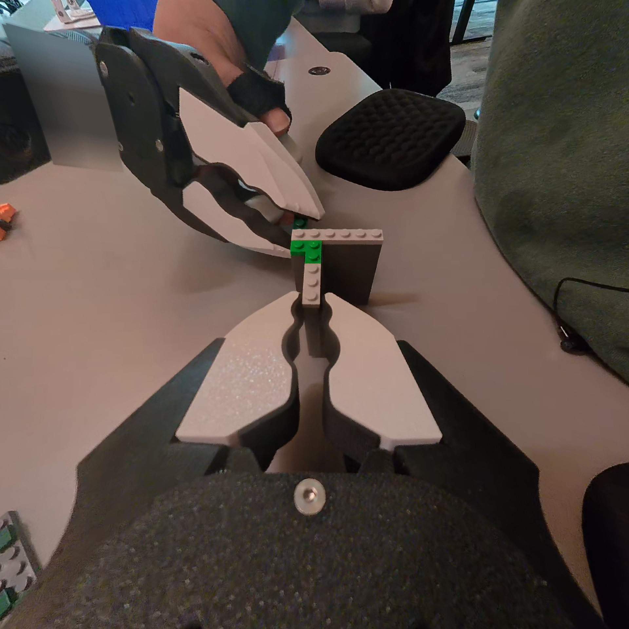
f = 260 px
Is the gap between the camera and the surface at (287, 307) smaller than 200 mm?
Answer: yes
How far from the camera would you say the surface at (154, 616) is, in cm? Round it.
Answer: 4
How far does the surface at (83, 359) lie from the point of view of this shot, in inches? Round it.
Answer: 7
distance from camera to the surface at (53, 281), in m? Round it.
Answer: 0.22
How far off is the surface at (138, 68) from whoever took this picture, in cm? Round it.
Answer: 13
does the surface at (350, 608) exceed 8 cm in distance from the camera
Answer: no
